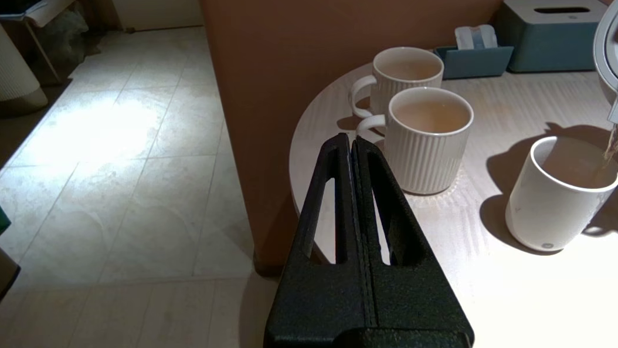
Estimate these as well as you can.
Q: Camera-to-plain white cup at (x=558, y=194) range?
A: I'd estimate 33.0 cm.
Q: Tell me how much more distant the surface at (x=137, y=7) is than the surface at (x=10, y=69).
A: It's 75.0 cm farther away.
Q: Checking: how far is the surface at (x=469, y=303) from my camera right now?
A: It's roughly 35.3 cm from the lens.
Q: The surface at (x=120, y=347) is how far from the camera?
A: Maybe 103.7 cm.
Q: Say whether the surface at (x=236, y=117) sits closer to the lens than the surface at (x=227, y=139) does.
A: yes
Q: Need depth of the surface at (x=308, y=149) from the camera.
A: I'd say 51.1 cm.
